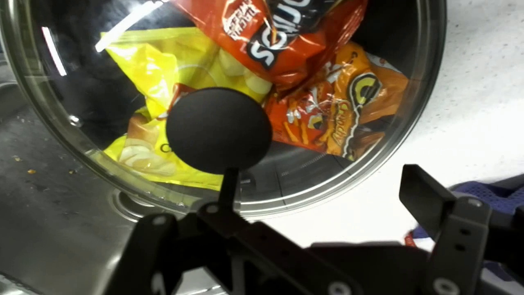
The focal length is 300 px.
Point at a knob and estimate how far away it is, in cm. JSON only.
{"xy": [219, 130], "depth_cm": 16.3}
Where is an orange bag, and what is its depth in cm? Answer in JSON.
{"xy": [333, 107], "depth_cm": 21.7}
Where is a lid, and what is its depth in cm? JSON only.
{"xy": [436, 53], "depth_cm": 19.6}
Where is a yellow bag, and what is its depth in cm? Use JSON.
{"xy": [159, 82], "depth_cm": 21.0}
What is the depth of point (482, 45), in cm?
24.6
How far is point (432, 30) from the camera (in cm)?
18.8
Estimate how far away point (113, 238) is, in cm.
59.0
